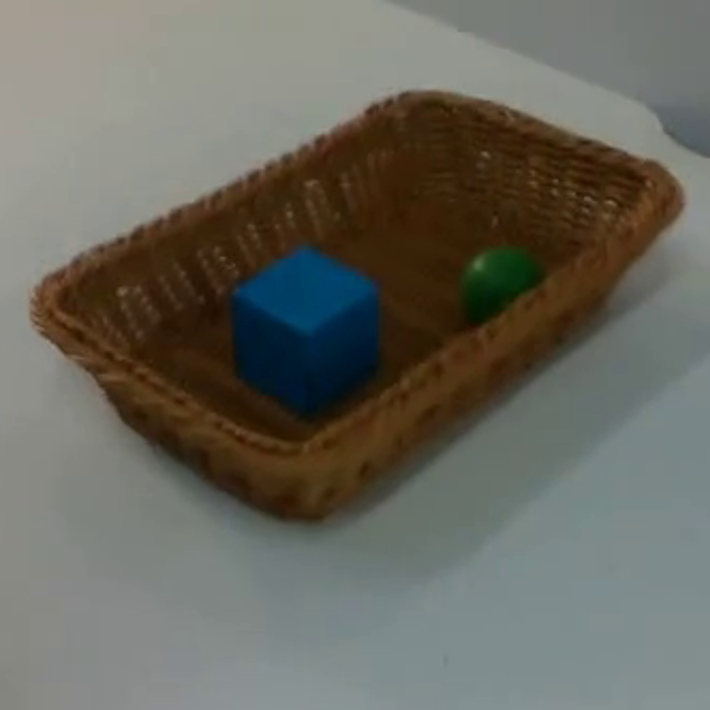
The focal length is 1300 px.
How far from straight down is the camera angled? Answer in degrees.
51 degrees.
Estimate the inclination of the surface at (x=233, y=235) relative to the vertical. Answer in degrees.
19 degrees.
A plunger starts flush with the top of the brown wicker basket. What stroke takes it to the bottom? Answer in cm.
5.2 cm.
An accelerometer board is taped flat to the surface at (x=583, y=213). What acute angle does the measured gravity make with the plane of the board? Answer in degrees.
17 degrees.
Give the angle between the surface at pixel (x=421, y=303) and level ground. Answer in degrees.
0 degrees.
